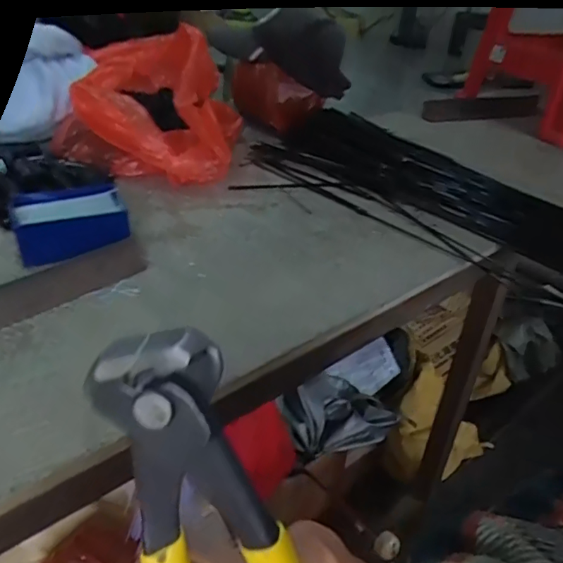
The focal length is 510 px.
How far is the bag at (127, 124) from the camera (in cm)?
78.4
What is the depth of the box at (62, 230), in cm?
54.6
